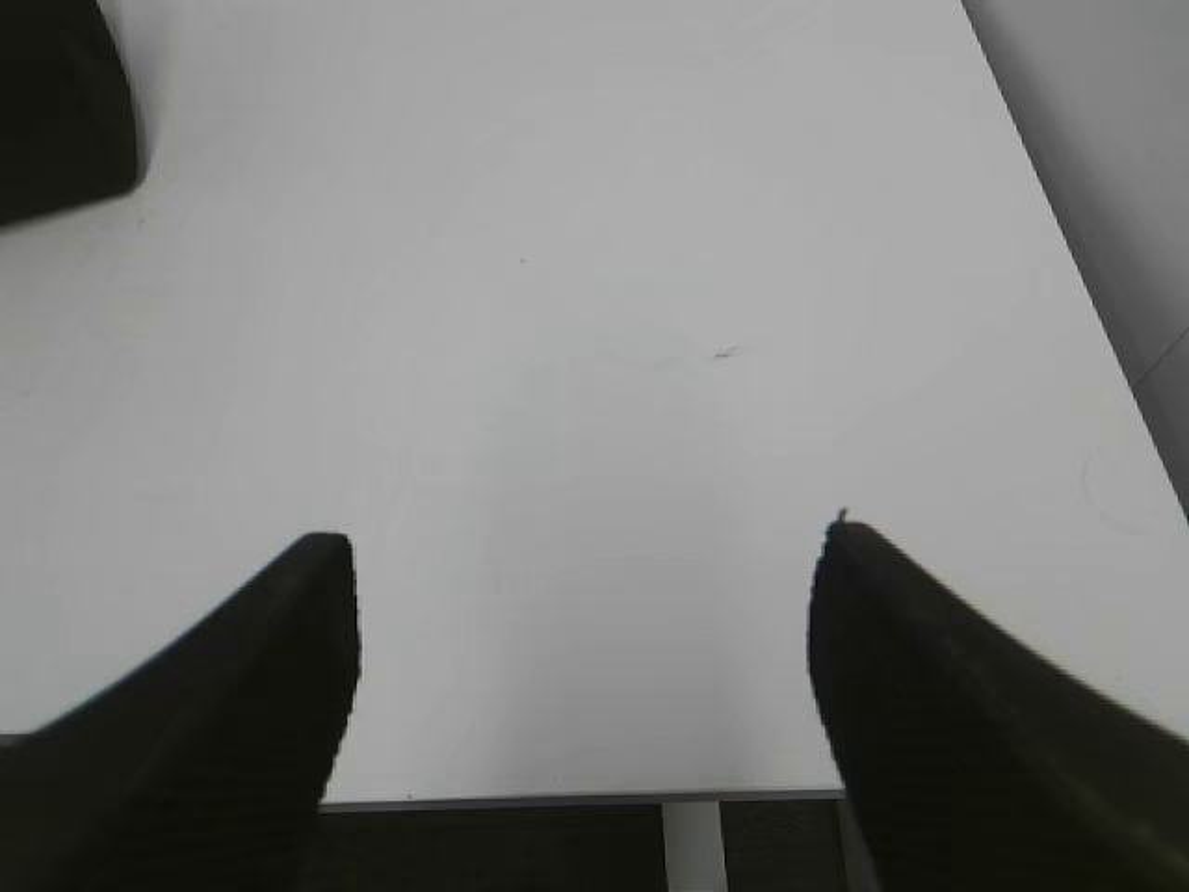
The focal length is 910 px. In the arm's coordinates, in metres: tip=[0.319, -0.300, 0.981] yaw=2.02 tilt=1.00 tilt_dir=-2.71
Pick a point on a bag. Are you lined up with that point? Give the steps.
Bag: pixel (58, 112)
Going straight down, the gripper lands at: (566, 842)
Offset right in the image ~ -0.210 m
Offset up in the image ~ 0.271 m
Image right, in the arm's axes = (cos(yaw), sin(yaw)) = (cos(2.02), sin(2.02)) = (-0.434, 0.901)
Image up, in the arm's axes = (-sin(yaw), cos(yaw)) = (-0.901, -0.434)
Move = offset right * image right + offset up * image up = -0.210 * (-0.434, 0.901) + 0.271 * (-0.901, -0.434) = (-0.153, -0.307) m
Target = tip + move = (0.319, -0.300) + (-0.153, -0.307) = (0.166, -0.607) m
Length of the move = sqrt((-0.153)**2 + (-0.307)**2) = 0.343 m
Lined up (within 0.02 m)? 0.343 >= 0.02, so no
